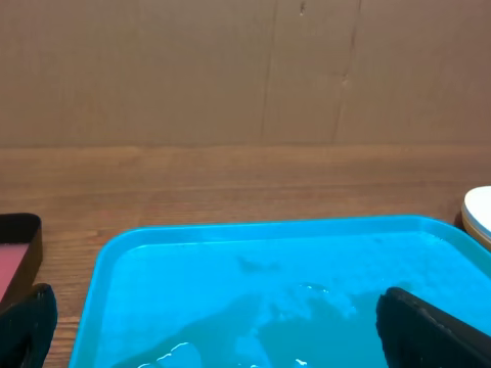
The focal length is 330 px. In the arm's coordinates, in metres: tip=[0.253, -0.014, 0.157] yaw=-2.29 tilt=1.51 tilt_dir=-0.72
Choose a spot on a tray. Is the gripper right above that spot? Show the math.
Tray: at (135, 296)
Where the gripper would land: below the picture
Offset right in the picture ~ -0.067 m
Offset up in the picture ~ 0.148 m
Picture right, in the arm's axes = (cos(yaw), sin(yaw)) = (cos(-2.29), sin(-2.29)) = (-0.659, -0.752)
Picture up, in the arm's axes = (-sin(yaw), cos(yaw)) = (0.752, -0.659)
Move = offset right * picture right + offset up * picture up = -0.067 * (-0.659, -0.752) + 0.148 * (0.752, -0.659) = (0.155, -0.047) m
Goal = tip + move = (0.253, -0.014) + (0.155, -0.047) = (0.408, -0.061) m
Distance to move = sqrt(0.155**2 + (-0.047)**2) = 0.162 m
Lined up (within 0.02 m)? 0.162 >= 0.02, so no
